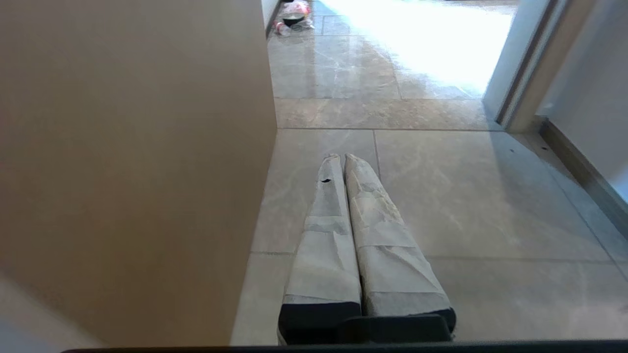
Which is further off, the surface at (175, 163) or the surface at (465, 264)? Looking at the surface at (175, 163) and the surface at (465, 264), the one further back is the surface at (465, 264).
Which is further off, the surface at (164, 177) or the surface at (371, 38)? Looking at the surface at (164, 177) and the surface at (371, 38), the one further back is the surface at (371, 38).
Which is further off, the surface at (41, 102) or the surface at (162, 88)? Looking at the surface at (41, 102) and the surface at (162, 88), the one further back is the surface at (162, 88).
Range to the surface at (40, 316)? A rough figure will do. From the lens, the surface at (40, 316) is about 26 centimeters away.
